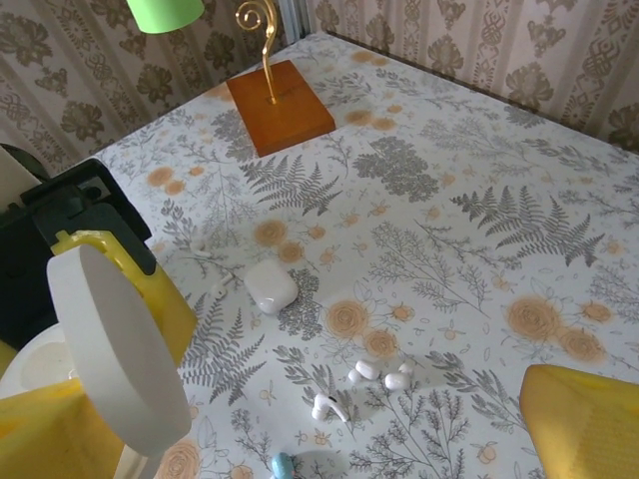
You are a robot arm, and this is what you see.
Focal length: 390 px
<question>How far away from the viewer does the point at (67, 272) sit? (in centimeters)</question>
<answer>9.2</answer>
<question>Which object lies further away from the lens, the point at (112, 216) or the point at (293, 390)?</question>
<answer>point at (293, 390)</answer>
<question>what is distance of the point at (509, 429) to the camera
(in centimeters)</question>
<answer>30.6</answer>
<question>is the point at (90, 150) closer than 40 cm to the camera</question>
<answer>no</answer>
<question>please estimate depth for the point at (173, 415)
(in centimeters)</question>
<answer>9.0</answer>
<question>What is the distance between the camera and the point at (443, 312)? (in centimeters)</question>
<answer>37.5</answer>
